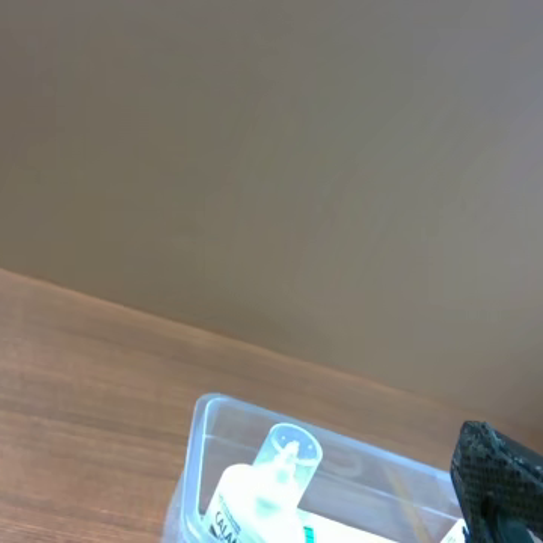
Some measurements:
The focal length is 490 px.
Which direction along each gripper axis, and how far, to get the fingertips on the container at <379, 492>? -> right 4.7 inches, then down 9.5 inches, then forward 7.4 inches
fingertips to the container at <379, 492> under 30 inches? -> yes
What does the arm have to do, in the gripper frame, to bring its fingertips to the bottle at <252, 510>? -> right 0.6 inches, then down 5.9 inches, then forward 4.0 inches
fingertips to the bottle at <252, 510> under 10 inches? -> yes
